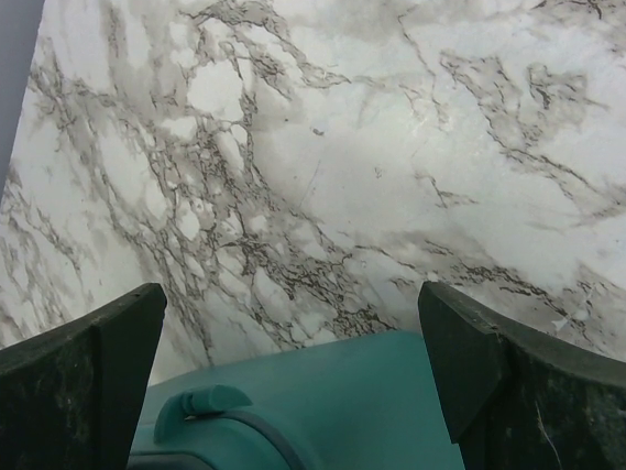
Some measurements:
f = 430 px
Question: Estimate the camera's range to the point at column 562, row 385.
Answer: The depth is 6.8 cm.

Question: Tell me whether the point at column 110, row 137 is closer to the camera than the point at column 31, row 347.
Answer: Nope

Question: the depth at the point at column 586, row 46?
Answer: It's 17.8 cm away.

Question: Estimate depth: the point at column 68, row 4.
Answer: The camera is 39.8 cm from the point at column 68, row 4.

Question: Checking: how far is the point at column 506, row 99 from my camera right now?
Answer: That's 19.7 cm.

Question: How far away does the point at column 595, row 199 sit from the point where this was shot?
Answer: Around 18.0 cm.

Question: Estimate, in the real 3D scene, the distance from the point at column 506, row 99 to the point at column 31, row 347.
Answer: Estimated: 20.1 cm.

